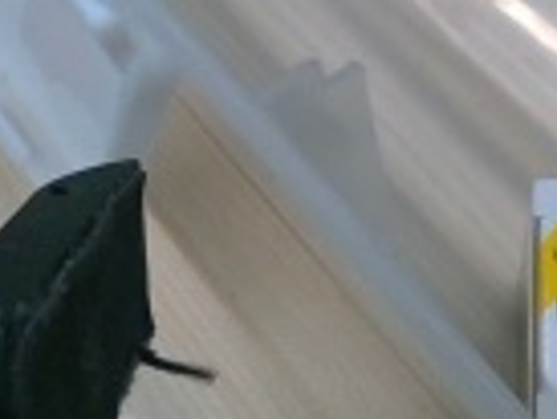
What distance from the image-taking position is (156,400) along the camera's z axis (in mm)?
224

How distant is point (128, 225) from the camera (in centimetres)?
9.4

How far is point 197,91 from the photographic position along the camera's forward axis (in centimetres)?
25.5

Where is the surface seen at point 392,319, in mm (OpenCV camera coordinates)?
(29, 27, 219)

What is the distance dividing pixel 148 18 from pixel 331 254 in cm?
9.9

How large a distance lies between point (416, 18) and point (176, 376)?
0.118 metres

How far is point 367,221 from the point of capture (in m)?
0.229

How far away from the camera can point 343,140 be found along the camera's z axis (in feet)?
0.785

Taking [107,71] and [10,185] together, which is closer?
[107,71]

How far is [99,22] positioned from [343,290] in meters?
0.105

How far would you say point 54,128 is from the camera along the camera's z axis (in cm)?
19.1

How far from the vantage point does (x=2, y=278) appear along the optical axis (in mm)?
78

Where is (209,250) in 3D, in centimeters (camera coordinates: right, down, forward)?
(-1.8, 1.0, 23.5)

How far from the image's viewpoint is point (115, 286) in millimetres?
91

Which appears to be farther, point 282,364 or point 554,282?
point 282,364

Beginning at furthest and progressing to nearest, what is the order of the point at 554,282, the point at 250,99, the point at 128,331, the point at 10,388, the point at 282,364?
the point at 250,99 > the point at 282,364 > the point at 554,282 > the point at 128,331 > the point at 10,388

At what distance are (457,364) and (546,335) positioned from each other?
6.6cm

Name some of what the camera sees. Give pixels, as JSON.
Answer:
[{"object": "clear plastic bin", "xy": [343, 168]}]
